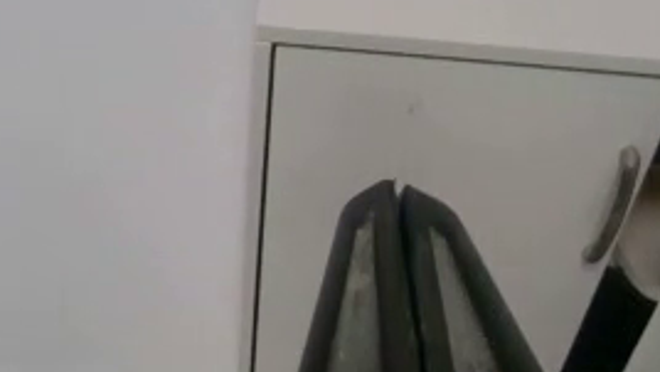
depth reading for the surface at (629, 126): 0.565 m
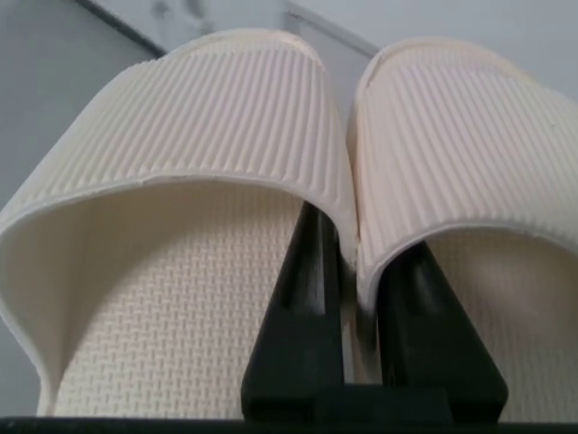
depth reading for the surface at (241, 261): 0.140 m
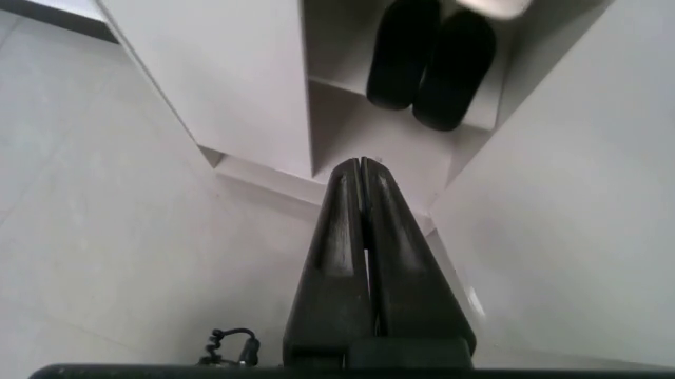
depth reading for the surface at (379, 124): 0.801 m
